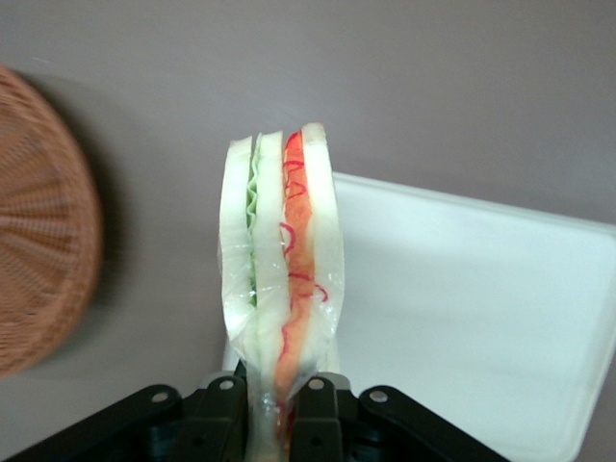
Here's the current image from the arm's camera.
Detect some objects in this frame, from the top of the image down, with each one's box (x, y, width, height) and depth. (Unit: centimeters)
- brown wicker basket: [0, 65, 102, 312]; 33.9 cm
- white plastic tray: [336, 174, 280, 288]; 37.2 cm

